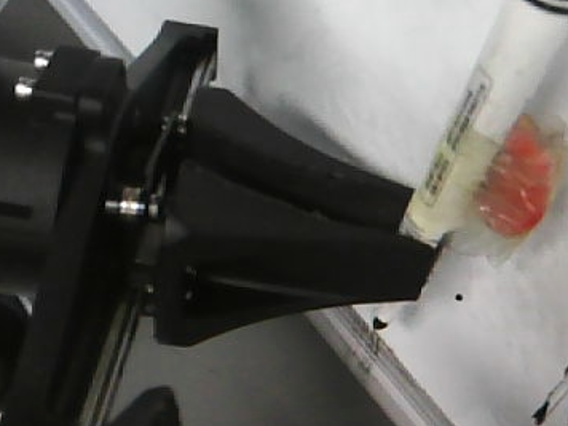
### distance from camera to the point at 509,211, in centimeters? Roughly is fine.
19

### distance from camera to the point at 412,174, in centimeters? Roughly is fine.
25

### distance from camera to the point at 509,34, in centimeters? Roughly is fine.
16

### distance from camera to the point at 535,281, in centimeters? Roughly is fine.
22

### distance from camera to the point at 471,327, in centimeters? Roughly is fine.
25

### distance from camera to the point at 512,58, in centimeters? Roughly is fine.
16

